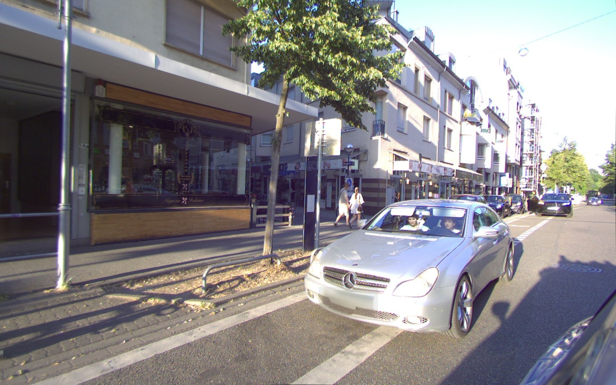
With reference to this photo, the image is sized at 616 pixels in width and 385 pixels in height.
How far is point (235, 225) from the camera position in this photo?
33.2 feet

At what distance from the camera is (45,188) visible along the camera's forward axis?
9.08m

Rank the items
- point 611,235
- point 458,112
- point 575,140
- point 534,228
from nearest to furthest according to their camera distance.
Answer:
1. point 611,235
2. point 534,228
3. point 458,112
4. point 575,140

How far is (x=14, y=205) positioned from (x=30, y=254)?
6003mm

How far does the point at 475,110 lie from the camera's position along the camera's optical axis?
3234 centimetres

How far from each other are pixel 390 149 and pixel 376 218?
13500 mm

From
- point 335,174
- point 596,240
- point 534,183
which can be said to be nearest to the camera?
point 596,240

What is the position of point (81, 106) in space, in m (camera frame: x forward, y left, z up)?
(7.01, 4.90, 1.74)

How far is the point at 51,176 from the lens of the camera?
8.64m

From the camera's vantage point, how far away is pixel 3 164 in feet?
34.1

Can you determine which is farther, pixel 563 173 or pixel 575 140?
pixel 575 140

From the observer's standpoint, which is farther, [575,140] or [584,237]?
[575,140]

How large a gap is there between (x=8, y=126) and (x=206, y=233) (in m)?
7.47

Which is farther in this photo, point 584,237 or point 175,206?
point 584,237

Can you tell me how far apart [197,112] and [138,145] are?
10.0m

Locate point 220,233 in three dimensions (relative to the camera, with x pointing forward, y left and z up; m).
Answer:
(9.39, 2.46, -1.26)

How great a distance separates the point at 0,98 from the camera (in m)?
7.64

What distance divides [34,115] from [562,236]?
17197 mm

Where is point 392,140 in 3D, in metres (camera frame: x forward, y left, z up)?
(18.20, -5.05, 2.67)

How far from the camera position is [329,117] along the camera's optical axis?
22.2 ft

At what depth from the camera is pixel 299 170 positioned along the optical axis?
23.9 meters

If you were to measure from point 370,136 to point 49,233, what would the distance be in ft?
48.6

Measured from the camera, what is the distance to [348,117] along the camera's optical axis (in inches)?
279
